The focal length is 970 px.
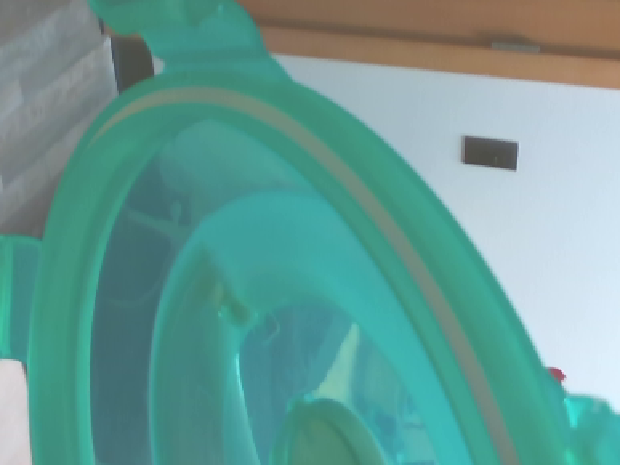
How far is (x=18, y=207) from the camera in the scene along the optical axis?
1.867 metres

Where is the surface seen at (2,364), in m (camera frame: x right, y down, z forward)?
(-0.130, 0.056, 0.415)

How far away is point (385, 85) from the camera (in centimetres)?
196.3

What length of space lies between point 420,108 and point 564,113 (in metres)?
0.282

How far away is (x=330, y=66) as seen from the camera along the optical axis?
198.7 cm

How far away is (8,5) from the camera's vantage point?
1.737 meters

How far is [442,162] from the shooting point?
2.021 metres

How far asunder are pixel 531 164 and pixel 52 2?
0.997 metres

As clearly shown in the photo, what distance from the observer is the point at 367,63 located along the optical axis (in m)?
1.946

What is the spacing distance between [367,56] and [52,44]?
2.052ft

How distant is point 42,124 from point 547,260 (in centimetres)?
107.2

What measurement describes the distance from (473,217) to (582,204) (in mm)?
227

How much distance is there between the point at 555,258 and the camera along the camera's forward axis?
2.056 m

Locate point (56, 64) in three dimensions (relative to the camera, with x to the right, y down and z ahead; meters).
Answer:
(-0.505, -0.334, 1.914)

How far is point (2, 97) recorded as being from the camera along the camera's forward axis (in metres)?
1.758

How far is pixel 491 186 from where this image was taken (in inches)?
79.21

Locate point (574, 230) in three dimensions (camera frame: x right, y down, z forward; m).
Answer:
(0.537, -0.006, 1.999)

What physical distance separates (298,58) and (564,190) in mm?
601
